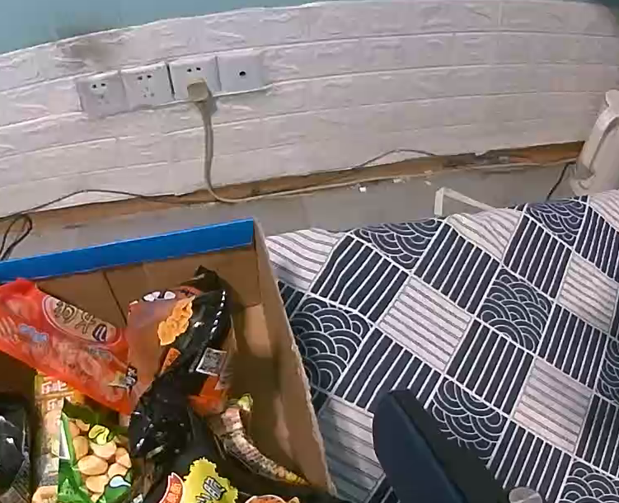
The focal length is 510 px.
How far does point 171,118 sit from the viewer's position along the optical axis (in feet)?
2.97

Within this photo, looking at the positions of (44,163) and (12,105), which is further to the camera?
(44,163)

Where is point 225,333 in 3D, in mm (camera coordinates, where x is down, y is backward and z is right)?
(45, -272, -45)

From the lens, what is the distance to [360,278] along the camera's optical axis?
1.528 feet

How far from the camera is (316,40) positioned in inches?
33.57

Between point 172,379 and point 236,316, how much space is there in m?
0.19

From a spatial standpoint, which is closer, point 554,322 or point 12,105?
point 554,322

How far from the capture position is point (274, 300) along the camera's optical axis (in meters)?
0.36

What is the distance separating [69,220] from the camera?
1010mm

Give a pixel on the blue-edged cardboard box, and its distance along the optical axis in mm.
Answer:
[288, 355], 328 mm

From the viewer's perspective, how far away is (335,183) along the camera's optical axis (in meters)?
1.10

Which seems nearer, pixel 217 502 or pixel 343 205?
pixel 217 502

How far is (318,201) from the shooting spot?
107.8 centimetres

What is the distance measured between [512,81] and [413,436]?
3.540 ft

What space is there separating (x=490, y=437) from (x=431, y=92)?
2.528 ft

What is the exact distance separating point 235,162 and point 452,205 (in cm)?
47.8

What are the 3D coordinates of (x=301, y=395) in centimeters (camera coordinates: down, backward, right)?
(8.7, -30.3, -0.3)

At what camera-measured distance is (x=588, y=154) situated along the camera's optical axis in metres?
1.00
